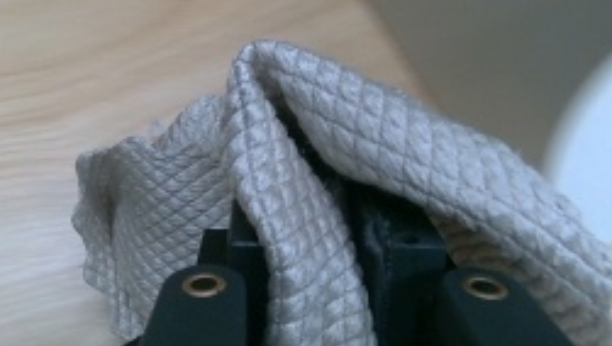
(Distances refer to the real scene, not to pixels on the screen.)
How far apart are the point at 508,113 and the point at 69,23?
0.139 meters

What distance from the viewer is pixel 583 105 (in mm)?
171

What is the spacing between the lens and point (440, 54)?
17.3 centimetres

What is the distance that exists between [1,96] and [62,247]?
0.053 m

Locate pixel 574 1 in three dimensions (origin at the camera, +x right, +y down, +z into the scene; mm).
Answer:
(92, -59, 190)

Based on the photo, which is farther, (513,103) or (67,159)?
(513,103)

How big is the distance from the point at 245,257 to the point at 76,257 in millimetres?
64

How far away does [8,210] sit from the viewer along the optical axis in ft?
0.438

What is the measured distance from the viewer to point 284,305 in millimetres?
78

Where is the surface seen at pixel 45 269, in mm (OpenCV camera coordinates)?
(-66, 25, 129)

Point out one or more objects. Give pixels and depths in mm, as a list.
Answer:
- grey cloth (281, 174): 87 mm

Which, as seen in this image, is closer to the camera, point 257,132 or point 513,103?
point 257,132

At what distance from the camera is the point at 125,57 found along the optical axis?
0.158 meters

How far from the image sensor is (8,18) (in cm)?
15.9

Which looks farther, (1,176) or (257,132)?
(1,176)

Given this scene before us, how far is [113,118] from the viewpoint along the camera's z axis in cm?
14.9

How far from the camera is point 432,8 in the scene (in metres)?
0.181

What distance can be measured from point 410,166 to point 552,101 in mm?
107
